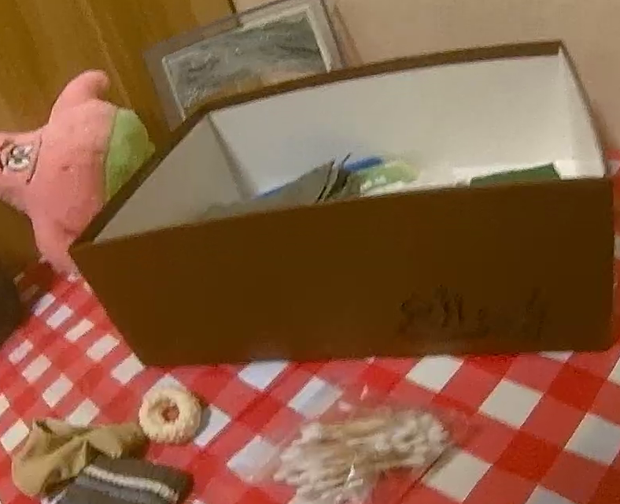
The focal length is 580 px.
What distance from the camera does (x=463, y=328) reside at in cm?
33.5

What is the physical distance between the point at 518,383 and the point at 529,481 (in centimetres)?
6.8

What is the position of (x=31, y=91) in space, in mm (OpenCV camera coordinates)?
(-339, -212, 652)

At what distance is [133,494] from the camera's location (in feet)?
1.06

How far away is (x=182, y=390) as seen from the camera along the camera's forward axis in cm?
38.4

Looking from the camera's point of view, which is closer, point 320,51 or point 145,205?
point 145,205

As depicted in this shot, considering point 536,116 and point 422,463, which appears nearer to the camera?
point 422,463

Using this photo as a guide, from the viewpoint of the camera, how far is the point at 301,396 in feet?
1.20

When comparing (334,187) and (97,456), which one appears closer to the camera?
(97,456)

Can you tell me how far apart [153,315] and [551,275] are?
0.853ft

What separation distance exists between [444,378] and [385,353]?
43mm

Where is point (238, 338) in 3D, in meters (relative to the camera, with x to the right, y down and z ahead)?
(-0.049, 0.057, 0.391)

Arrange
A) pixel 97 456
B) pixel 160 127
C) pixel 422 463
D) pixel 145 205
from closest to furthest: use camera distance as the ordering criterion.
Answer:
pixel 422 463 → pixel 97 456 → pixel 145 205 → pixel 160 127

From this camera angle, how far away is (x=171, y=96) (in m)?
0.68

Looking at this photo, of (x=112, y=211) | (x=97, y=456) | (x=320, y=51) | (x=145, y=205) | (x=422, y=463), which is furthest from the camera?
(x=320, y=51)

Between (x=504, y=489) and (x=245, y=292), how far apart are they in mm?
192

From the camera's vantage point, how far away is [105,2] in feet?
2.25

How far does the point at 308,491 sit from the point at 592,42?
44.7 centimetres

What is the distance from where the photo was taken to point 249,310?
372mm

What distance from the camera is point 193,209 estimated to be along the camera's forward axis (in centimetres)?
53.0

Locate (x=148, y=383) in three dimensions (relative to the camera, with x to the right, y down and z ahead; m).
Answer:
(-0.123, 0.096, 0.426)

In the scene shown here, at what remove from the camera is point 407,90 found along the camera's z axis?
19.86 inches

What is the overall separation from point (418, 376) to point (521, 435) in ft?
0.26
